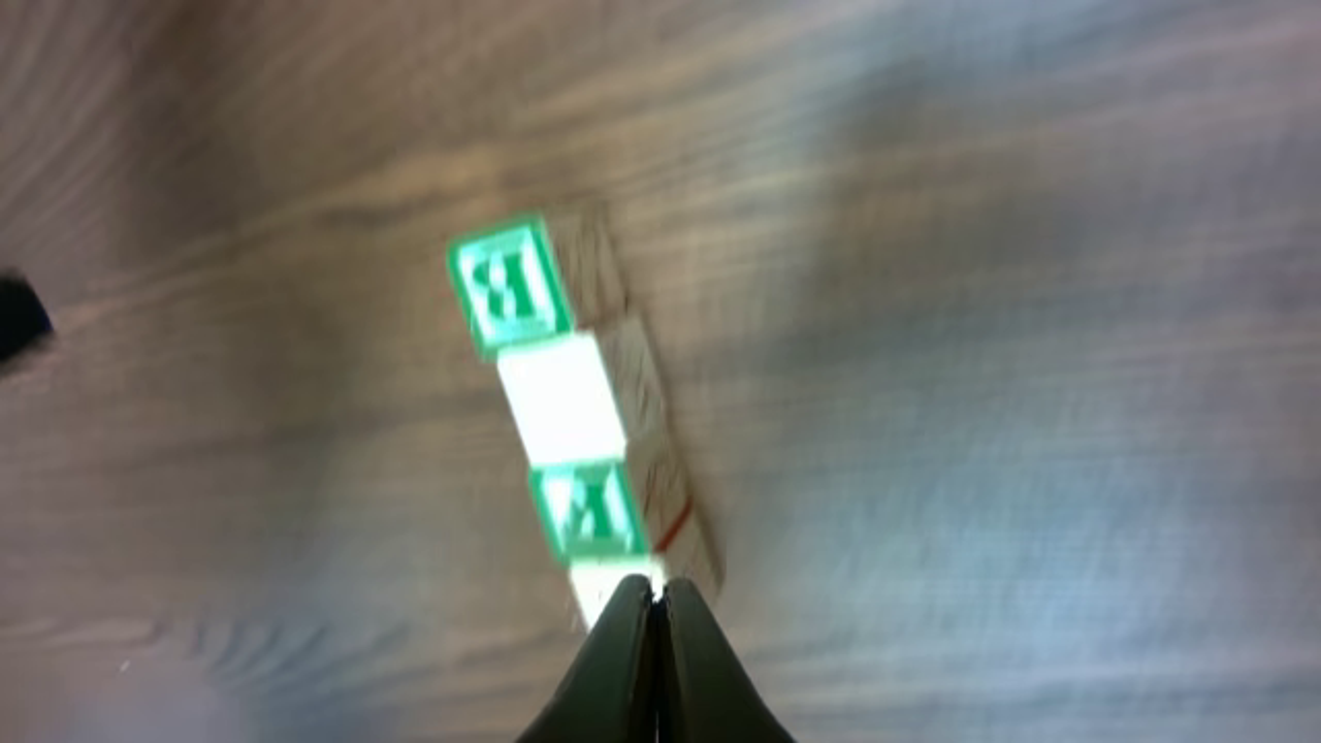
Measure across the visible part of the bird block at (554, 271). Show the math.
Physical span ≈ 4.0 cm
Edge pixels: (460, 301), (612, 253)
Span in pixels = sqrt((612 - 460)^2 + (301 - 253)^2) = 159 px
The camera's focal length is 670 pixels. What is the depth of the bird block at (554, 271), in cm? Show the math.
Distance = focal length * physical span / span in pixels = 670 * 4.0 / 159 = 16.9 cm
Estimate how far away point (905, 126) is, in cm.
14.5
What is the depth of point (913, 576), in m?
0.18
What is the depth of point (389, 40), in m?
0.19
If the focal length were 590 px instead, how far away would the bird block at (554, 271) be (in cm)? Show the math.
Distance = focal length * physical span / span in pixels = 590 * 4.0 / 159 = 14.8 cm
